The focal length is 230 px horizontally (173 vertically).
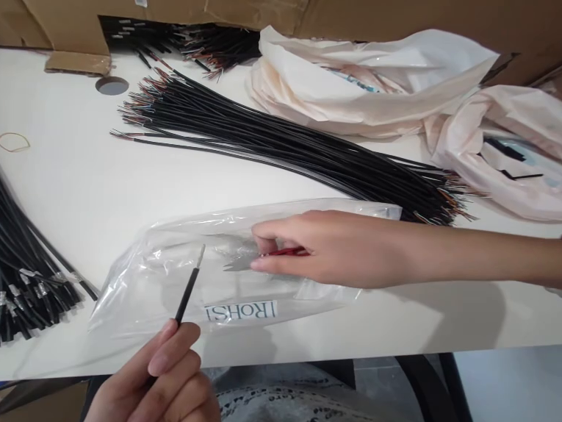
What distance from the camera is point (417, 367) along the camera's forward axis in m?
0.436

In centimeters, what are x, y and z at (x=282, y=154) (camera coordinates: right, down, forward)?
(-0.1, -10.8, 35.6)

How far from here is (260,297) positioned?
0.277 meters

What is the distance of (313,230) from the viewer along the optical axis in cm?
14.7

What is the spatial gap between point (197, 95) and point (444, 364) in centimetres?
167.4

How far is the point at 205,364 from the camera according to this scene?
0.236 metres

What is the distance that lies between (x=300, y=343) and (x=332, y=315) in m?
0.060

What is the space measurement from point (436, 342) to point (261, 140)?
0.423 m

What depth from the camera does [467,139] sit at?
0.416 m

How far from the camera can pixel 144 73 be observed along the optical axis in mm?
359

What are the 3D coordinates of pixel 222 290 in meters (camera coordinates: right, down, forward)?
(-0.070, 0.130, 0.268)

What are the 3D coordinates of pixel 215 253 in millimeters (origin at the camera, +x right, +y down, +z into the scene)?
(-83, 71, 279)

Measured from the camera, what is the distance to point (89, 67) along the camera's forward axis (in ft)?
1.089

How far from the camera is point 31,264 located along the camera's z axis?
205 millimetres

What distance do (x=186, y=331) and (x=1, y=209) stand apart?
0.307 metres

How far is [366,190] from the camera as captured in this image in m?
0.371
